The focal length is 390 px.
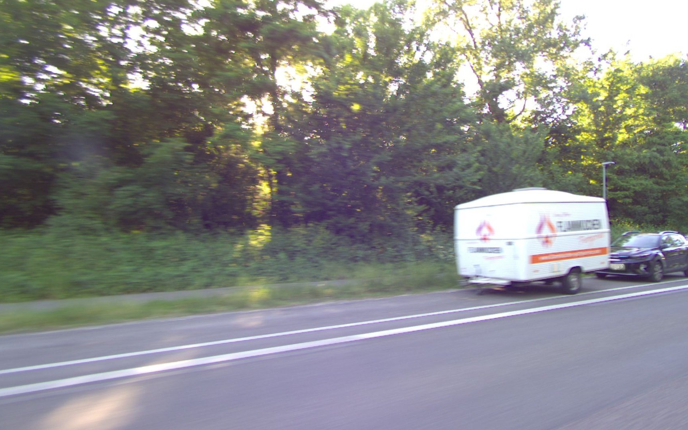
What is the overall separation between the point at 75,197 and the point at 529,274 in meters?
12.8

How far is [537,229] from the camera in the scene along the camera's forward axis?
892cm

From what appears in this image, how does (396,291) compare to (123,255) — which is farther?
(123,255)

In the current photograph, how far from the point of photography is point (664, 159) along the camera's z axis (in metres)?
31.8

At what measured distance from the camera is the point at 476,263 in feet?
31.7

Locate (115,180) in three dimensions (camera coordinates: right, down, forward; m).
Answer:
(-7.55, -1.09, 13.08)

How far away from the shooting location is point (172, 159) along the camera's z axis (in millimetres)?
12934

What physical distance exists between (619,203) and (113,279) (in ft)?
119

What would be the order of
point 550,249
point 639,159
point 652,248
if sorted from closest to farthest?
point 550,249, point 652,248, point 639,159

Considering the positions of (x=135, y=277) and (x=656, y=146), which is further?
(x=656, y=146)

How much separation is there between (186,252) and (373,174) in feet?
22.7

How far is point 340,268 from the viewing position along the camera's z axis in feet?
43.9

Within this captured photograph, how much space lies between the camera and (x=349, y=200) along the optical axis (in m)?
14.6

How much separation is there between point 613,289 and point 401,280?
5.21 meters

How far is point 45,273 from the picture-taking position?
9.30 meters

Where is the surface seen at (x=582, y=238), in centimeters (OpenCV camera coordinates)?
(591, 56, 976)

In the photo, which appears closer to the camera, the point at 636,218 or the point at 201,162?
the point at 201,162

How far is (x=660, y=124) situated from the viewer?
35.9m

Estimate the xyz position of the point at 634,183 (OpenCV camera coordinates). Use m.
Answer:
(22.43, -2.36, 30.39)

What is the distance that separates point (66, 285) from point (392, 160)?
11275 mm

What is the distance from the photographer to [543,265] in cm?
896

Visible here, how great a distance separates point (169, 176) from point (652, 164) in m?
36.5

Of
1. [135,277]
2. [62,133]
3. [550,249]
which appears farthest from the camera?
[62,133]
